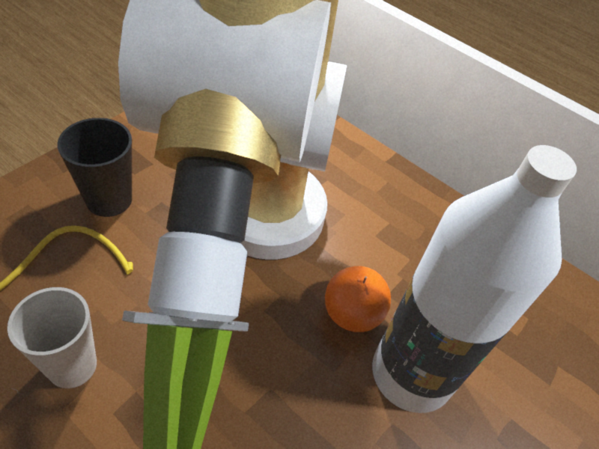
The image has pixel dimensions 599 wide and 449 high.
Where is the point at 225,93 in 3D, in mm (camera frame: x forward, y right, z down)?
(328, -44, -79)

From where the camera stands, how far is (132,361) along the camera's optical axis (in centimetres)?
54.8

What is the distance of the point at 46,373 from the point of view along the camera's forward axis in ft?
1.61

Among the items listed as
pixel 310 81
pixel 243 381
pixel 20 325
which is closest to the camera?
pixel 310 81

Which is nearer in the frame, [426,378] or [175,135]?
[175,135]

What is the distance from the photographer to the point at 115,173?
0.60m

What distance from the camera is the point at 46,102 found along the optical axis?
1.70 meters

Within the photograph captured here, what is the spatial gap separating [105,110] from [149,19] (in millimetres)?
1496

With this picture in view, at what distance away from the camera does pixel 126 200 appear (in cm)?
65.5

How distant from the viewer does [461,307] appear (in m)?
0.40

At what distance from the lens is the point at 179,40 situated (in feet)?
1.05

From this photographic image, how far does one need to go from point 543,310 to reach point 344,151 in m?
0.33

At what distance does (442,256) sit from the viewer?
15.43 inches

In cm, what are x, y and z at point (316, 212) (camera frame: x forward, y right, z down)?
(65.2, 2.0, -1.5)

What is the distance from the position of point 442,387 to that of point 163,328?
0.28 metres

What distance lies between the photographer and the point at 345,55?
86.2 centimetres

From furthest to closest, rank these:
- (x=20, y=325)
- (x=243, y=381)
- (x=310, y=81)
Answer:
(x=243, y=381)
(x=20, y=325)
(x=310, y=81)

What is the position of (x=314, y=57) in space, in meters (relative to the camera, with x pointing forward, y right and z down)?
(0.319, 0.009, -0.097)

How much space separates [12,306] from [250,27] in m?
0.42

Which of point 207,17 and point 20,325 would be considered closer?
point 207,17

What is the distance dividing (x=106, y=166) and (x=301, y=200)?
0.22 meters

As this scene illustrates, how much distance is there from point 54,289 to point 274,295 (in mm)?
231

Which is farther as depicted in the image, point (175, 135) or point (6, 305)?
point (6, 305)
